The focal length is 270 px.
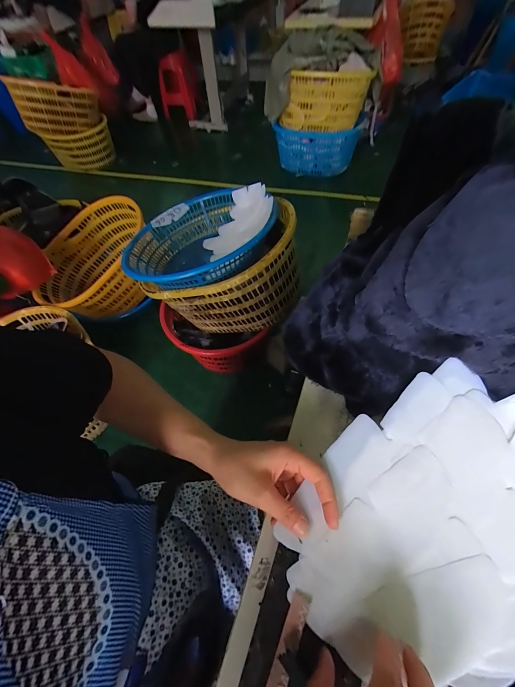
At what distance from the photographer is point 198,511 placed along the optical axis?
1.374 ft

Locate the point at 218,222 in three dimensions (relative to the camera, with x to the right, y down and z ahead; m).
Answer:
(-0.173, -0.531, 1.195)

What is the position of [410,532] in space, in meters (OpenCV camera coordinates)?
(0.143, 0.177, 0.256)

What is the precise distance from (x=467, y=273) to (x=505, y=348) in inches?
2.96

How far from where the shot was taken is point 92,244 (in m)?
1.602

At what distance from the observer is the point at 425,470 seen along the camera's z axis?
0.872ft

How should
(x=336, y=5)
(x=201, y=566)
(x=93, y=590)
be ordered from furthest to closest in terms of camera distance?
(x=336, y=5) > (x=201, y=566) > (x=93, y=590)

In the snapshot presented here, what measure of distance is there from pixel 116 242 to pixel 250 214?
104.1 cm

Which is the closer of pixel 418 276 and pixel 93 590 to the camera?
pixel 93 590

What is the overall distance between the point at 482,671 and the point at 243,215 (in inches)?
45.00

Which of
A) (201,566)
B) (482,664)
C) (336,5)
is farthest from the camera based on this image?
(336,5)

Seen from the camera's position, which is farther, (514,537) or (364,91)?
(364,91)

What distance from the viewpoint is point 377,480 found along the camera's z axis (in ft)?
0.903

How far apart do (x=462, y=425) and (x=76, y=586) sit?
1.111 ft

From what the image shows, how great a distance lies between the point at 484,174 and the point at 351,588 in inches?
16.24

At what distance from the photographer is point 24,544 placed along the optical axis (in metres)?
0.164

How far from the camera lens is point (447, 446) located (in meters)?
0.264

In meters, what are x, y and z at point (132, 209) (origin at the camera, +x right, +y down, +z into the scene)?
(-0.695, -0.741, 1.515)

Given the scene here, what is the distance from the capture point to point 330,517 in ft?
0.864

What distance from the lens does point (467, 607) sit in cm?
23.3

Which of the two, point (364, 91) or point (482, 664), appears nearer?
point (482, 664)

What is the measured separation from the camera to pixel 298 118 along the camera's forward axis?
172.2 centimetres

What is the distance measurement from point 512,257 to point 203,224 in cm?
118.7
